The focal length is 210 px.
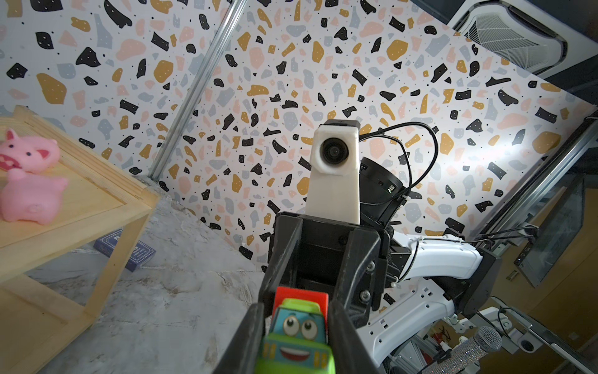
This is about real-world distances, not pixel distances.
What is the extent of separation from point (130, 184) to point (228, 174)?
50.3 centimetres

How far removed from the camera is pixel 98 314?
0.303 m

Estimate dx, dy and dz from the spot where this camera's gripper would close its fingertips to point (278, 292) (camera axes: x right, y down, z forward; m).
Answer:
(-0.008, -0.007, 0.004)

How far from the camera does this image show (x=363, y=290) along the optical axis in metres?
0.156

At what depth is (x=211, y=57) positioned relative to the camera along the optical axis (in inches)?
26.80

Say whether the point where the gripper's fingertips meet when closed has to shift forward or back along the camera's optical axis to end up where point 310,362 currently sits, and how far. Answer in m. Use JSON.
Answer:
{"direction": "back", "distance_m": 0.027}

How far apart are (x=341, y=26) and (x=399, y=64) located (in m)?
0.217

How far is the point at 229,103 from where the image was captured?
0.725 m

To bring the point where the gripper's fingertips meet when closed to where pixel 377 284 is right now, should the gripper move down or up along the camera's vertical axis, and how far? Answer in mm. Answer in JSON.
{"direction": "down", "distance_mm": 21}

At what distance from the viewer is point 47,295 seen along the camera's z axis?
0.292 meters

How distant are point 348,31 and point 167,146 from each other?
71.2 cm

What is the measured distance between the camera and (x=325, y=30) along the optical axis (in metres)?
0.676

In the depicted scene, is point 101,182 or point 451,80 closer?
point 101,182

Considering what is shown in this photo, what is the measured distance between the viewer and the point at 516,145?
2.061 feet

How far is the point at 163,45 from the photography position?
0.550 metres

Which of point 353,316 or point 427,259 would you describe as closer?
point 353,316

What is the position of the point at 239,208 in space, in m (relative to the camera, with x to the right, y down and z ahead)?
(-0.202, 0.050, 0.762)

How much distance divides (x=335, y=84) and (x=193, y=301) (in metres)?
0.694

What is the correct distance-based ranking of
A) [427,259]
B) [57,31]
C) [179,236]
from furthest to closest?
1. [179,236]
2. [57,31]
3. [427,259]

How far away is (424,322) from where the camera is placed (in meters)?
0.395

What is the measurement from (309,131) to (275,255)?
61.9 centimetres

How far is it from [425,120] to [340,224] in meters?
0.664

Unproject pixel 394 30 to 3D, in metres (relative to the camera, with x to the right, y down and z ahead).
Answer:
(0.312, -0.480, 0.657)

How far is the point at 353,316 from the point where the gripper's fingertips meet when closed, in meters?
0.064

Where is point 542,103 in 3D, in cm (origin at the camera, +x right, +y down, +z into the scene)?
(71.9, -24.8, 61.1)

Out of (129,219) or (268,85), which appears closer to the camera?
(129,219)

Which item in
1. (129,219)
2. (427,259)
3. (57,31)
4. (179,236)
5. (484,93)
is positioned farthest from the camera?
(484,93)
